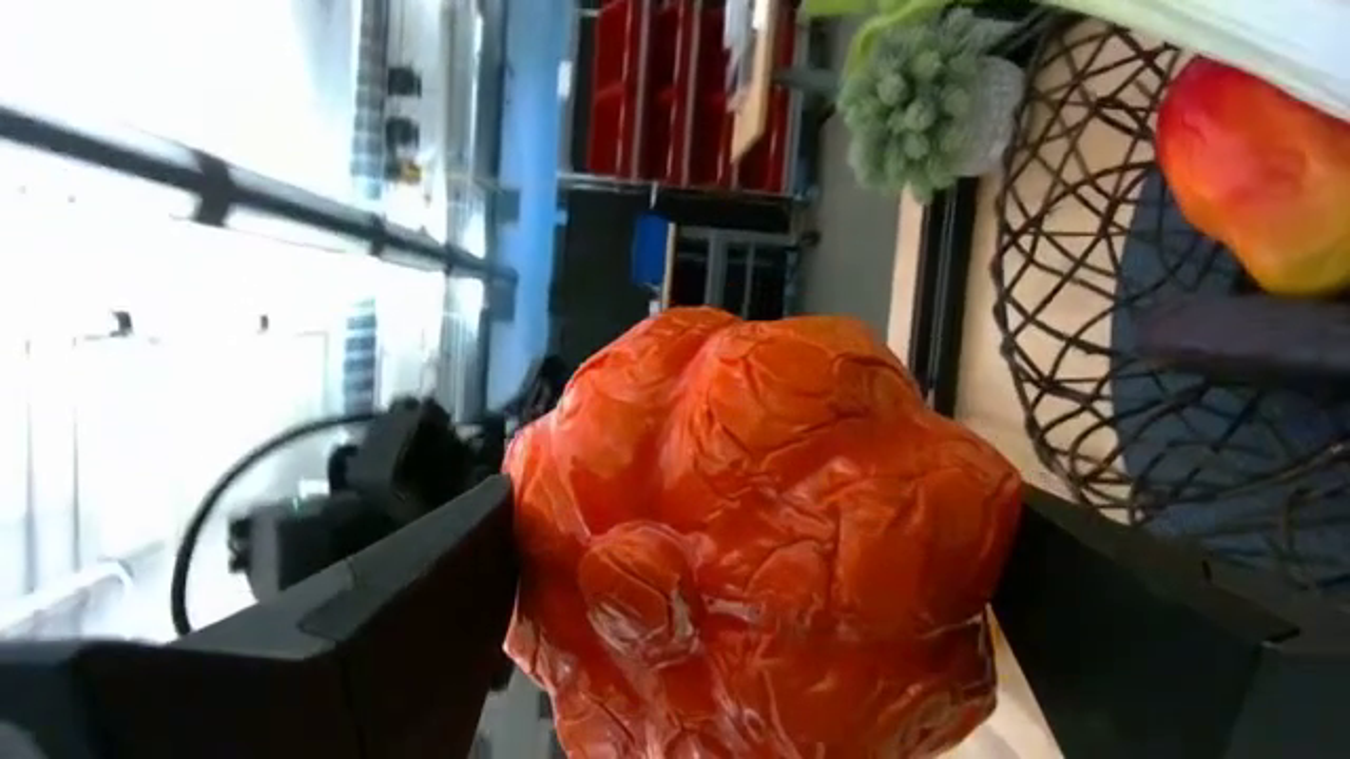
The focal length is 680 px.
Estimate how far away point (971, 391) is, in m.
0.605
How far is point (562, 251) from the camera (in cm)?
453.6
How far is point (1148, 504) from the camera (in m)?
0.281
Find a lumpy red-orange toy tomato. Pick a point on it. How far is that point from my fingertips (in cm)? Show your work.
Where the fingertips would meet: pixel (743, 499), depth ~ 10.9 cm
Lumpy red-orange toy tomato: pixel (754, 536), depth ~ 8.1 cm
Ahead = object depth - fingertip depth = 8.1 - 10.9 = -2.8 cm
Right of the fingertips ~ -0.1 cm
Down from the fingertips ~ 0.0 cm
Straight-line distance = sqrt(ahead**2 + right**2 + down**2) = sqrt((-2.8)**2 + (-0.1)**2 + 0.0**2) = 2.8 cm
